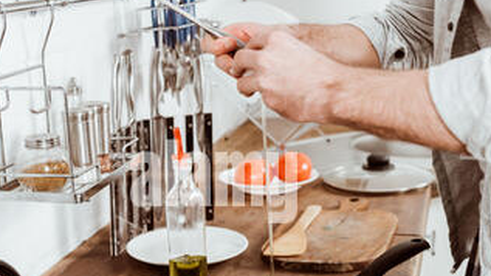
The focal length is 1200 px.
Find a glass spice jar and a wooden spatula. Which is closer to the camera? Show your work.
Glass spice jar: pixel (42, 163), depth ≈ 181.4 cm
Wooden spatula: pixel (295, 234), depth ≈ 213.3 cm
Depths: 181.4 < 213.3
Closer: glass spice jar
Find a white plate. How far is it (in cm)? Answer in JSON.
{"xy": [214, 245], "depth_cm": 214.9}
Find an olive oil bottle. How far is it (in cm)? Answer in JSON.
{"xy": [186, 228], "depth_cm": 201.3}
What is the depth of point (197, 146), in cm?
227.8
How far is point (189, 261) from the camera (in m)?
1.943
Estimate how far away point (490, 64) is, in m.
1.462
